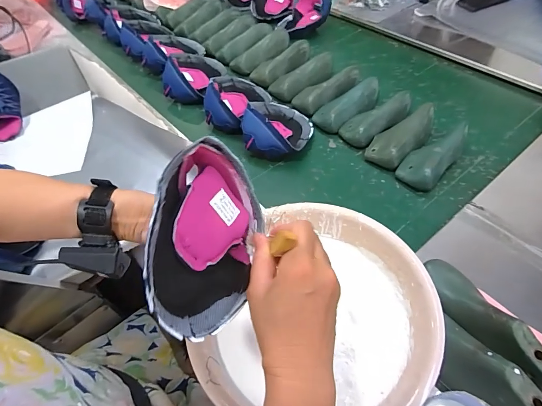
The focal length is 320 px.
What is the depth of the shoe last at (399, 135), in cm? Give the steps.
Edges: (367, 161), (432, 103)
Actual span ≈ 20.3 cm
Span in the image = sqrt((432 - 367)^2 + (161 - 103)^2) = 87 px
Distance from the camera = focal length * actual span / span in the image = 320 * 20.3 / 87 = 74.7 cm
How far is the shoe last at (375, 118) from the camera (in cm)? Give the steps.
Edges: (345, 142), (409, 93)
Actual span ≈ 20.1 cm
Span in the image = sqrt((409 - 345)^2 + (142 - 93)^2) = 81 px
Distance from the camera = focal length * actual span / span in the image = 320 * 20.1 / 81 = 79.4 cm
